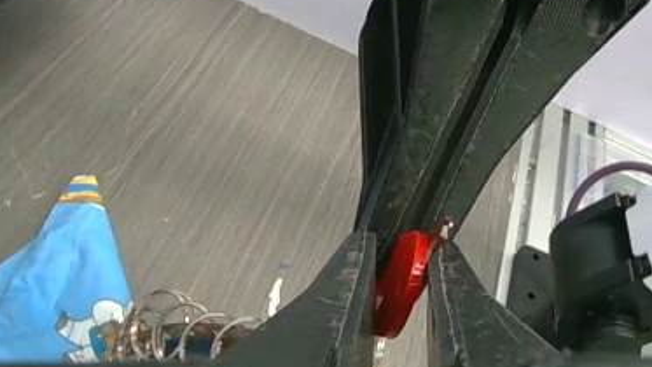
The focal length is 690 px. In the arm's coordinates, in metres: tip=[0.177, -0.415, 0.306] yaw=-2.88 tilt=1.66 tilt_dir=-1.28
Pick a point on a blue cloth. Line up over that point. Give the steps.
Blue cloth: at (49, 304)
Going straight down, the gripper lands at: (394, 249)
Gap right in the picture ≈ -0.119 m
Gap up in the picture ≈ 0.129 m, ignoring height (the point only appears below the landing spot because of the viewpoint)
Picture right, in the arm's axes = (cos(yaw), sin(yaw)) = (cos(-2.88), sin(-2.88)) = (-0.966, -0.259)
Picture up, in the arm's axes = (-sin(yaw), cos(yaw)) = (0.259, -0.966)
Move = gap right × picture right + gap up × picture up = -0.119 × (-0.966, -0.259) + 0.129 × (0.259, -0.966) = (0.148, -0.094) m
New position = tip + move = (0.177, -0.415) + (0.148, -0.094) = (0.325, -0.509) m
Distance to move = √(0.148² + (-0.094)²) = 0.175 m
Lined up before moving (within 0.02 m)? 0.175 ≥ 0.02, so no
